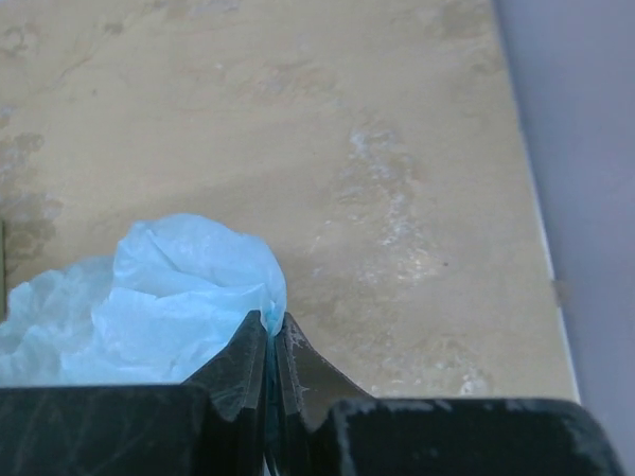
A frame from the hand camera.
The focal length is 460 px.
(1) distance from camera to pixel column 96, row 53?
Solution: 50.5 cm
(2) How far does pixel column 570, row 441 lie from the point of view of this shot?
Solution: 3.3 cm
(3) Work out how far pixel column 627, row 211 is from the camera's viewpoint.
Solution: 35.2 cm
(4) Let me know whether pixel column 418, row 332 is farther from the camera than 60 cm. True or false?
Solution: false
